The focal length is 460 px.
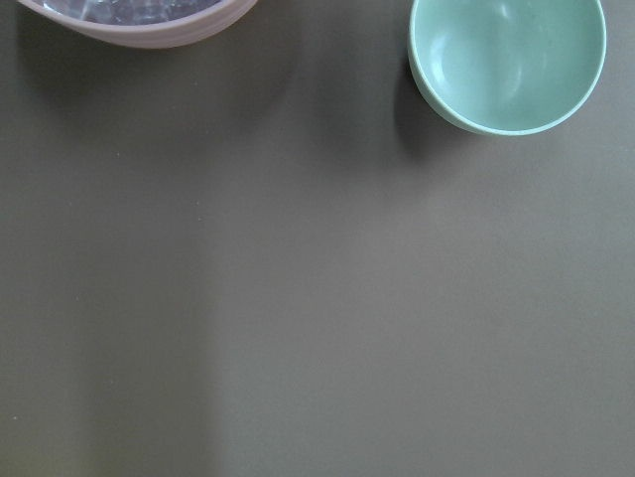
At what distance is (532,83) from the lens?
0.338 metres

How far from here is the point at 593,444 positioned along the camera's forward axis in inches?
14.23

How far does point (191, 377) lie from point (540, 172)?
307mm

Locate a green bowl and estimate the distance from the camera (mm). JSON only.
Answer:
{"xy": [506, 61], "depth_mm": 347}

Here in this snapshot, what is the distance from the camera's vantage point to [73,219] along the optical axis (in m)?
0.329

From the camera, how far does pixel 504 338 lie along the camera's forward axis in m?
0.356

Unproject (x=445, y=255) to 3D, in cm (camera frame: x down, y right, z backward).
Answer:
(1.4, 9.8, -35.2)

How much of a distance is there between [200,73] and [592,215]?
1.053 ft

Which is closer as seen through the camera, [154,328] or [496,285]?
[154,328]

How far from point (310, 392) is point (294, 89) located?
0.740ft

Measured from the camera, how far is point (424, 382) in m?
0.350

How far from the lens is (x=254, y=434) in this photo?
0.339 m

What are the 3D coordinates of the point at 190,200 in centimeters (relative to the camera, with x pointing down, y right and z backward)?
(-2.7, -9.4, -33.6)

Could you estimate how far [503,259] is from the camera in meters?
0.356

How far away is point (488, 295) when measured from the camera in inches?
13.96
